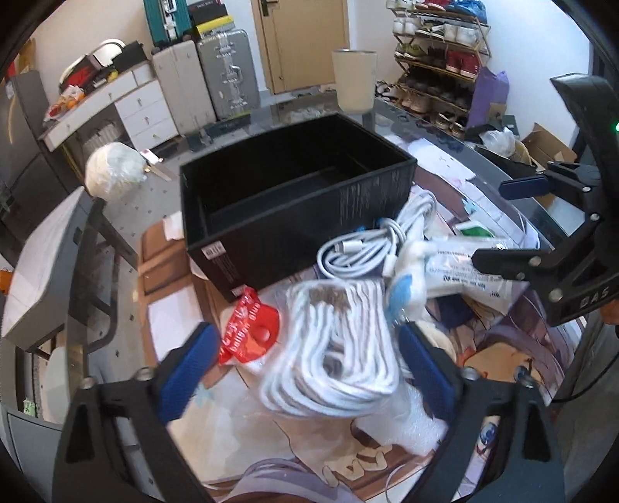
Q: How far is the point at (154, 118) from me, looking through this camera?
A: approx. 117.5 centimetres
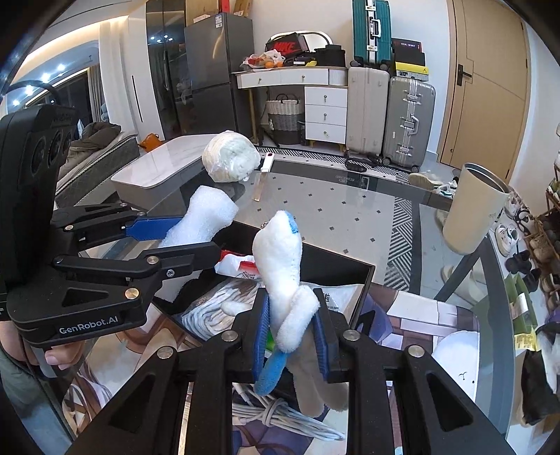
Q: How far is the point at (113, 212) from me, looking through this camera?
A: approx. 12.8 centimetres
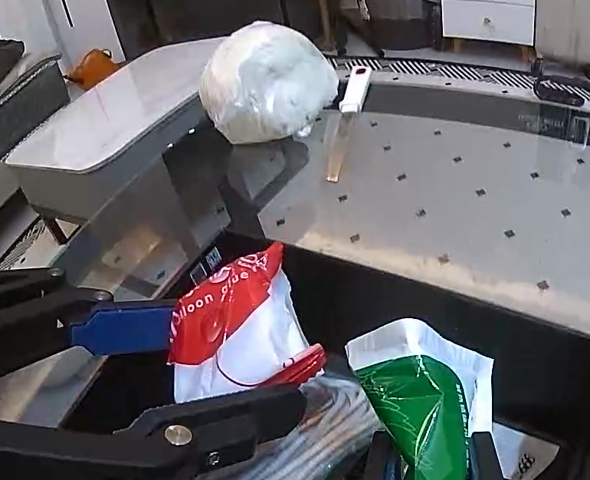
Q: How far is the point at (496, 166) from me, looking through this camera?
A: approx. 33.7 centimetres
